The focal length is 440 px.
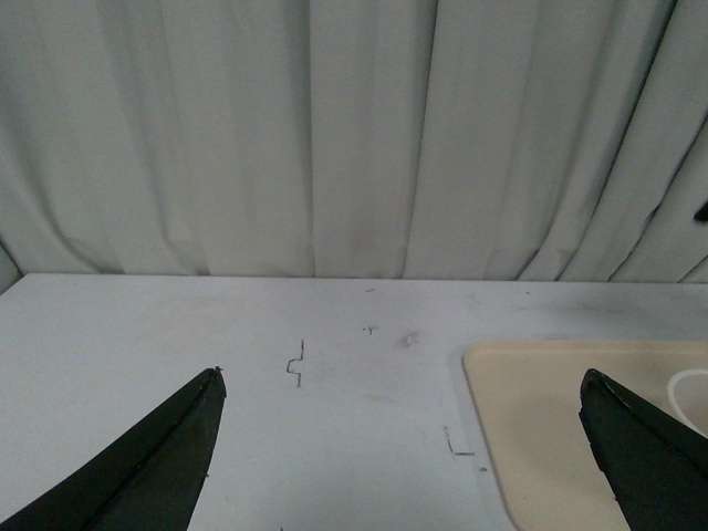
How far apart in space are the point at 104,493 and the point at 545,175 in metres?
0.538

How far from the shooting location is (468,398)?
0.426m

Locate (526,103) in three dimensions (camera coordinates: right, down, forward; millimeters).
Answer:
(180, -176, 458)

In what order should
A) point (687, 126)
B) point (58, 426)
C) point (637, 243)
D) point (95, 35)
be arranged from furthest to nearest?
point (637, 243), point (687, 126), point (95, 35), point (58, 426)

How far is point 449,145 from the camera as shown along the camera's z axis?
47.5 centimetres

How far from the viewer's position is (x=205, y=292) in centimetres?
57.3

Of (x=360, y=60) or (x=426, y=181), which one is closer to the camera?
(x=360, y=60)

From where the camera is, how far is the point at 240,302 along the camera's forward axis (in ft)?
1.828

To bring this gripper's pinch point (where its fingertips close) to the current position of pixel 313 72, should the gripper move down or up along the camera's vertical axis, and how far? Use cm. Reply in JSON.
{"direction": "up", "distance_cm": 21.8}

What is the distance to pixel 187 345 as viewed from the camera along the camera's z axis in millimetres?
486

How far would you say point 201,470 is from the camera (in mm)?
90

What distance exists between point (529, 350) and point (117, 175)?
50.5cm

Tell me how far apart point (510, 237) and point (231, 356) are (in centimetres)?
37.0

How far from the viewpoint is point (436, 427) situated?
1.295 ft

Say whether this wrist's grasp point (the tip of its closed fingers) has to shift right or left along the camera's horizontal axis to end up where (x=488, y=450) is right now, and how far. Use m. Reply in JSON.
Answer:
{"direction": "right", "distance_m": 0.106}

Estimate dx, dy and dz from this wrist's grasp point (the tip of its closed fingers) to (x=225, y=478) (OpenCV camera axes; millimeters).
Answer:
(-111, 143, 247)

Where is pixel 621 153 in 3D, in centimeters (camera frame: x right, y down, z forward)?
(30.1, -13.3, 49.2)

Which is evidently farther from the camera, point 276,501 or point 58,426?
point 58,426

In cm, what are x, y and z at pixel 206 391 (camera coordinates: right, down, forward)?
(-3.0, 2.4, 9.0)

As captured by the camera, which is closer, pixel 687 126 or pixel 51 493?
pixel 51 493

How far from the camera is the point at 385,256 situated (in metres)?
0.580

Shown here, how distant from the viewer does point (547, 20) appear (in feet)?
1.360

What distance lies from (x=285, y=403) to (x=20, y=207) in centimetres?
41.9

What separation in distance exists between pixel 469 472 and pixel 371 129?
13.42 inches

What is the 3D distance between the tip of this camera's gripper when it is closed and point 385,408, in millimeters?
330

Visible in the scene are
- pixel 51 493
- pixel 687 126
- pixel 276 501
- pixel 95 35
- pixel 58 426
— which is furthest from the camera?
pixel 687 126

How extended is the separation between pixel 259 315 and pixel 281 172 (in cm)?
17.2
